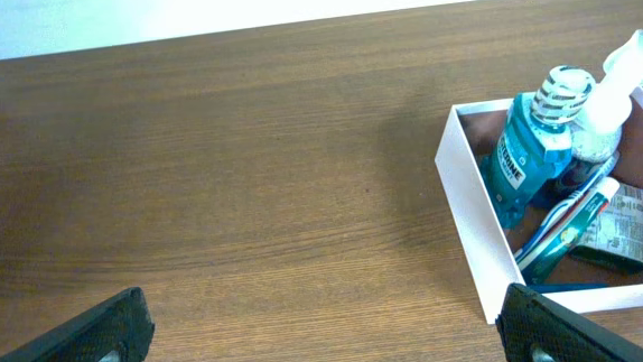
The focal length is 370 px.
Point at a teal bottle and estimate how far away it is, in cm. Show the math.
Pixel: (530, 158)
Endpoints: (505, 129), (568, 162)
Apparent span = sqrt((568 - 505)^2 + (162 - 129)^2) = 71 px
Real span ≈ 5.6 cm
Distance = focal length * real span / apparent span = 370 * 5.6 / 71 = 29.2 cm
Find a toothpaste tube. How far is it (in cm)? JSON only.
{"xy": [540, 260], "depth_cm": 33.7}
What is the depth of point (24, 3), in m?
0.535
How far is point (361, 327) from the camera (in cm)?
33.7
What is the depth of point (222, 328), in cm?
34.3
